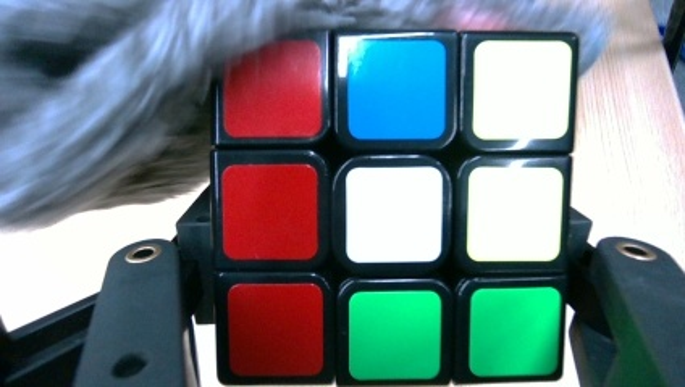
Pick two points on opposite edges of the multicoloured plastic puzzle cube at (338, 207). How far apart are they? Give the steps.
True size ≈ 7.2 cm
Edges: (214, 207), (567, 207)
Size in the image = 567 - 214 = 353 px
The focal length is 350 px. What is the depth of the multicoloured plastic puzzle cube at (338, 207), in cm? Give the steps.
Distance = focal length × true size / size in the image = 350 × 7.2 / 353 = 7.1 cm
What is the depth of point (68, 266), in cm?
22.8
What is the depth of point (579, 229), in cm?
7.8
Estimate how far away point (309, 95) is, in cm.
6.9
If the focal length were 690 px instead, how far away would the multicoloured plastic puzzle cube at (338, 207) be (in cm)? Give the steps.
Distance = focal length × true size / size in the image = 690 × 7.2 / 353 = 14.1 cm
